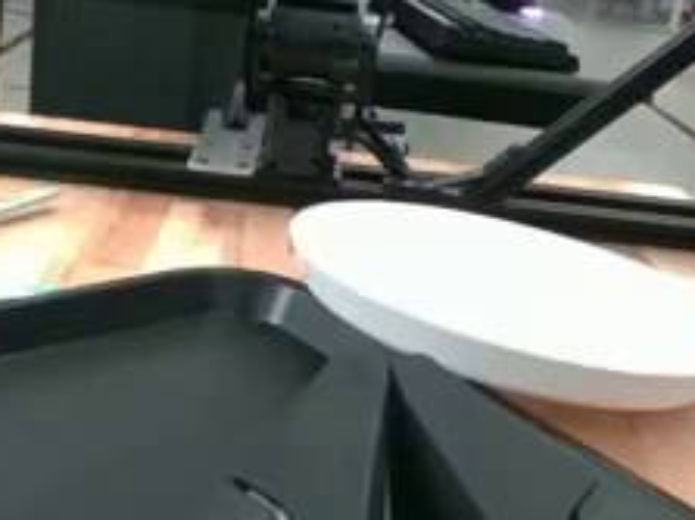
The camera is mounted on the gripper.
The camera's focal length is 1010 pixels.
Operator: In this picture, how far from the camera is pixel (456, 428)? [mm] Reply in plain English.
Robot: It's roughly 86 mm from the lens.
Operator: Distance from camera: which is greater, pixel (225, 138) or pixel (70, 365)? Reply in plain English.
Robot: It would be pixel (225, 138).
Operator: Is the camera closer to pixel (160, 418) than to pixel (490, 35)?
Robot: Yes
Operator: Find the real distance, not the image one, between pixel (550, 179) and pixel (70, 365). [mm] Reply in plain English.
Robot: I'd say 462 mm.
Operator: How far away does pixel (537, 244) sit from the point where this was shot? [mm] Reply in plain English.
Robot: I'd estimate 692 mm.
